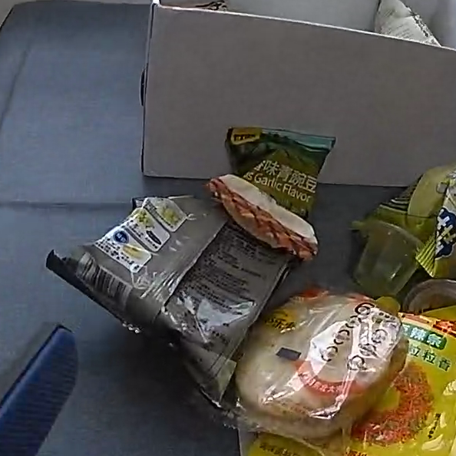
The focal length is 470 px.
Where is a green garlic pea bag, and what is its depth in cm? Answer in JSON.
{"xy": [282, 169], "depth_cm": 28.4}
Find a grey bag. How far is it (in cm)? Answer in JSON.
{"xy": [186, 280], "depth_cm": 21.2}
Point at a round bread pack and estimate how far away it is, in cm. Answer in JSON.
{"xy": [324, 365], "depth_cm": 19.0}
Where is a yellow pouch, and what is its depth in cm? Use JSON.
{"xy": [385, 449], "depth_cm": 17.0}
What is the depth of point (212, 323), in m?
0.199
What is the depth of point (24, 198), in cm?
26.3
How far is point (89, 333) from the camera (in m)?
0.216
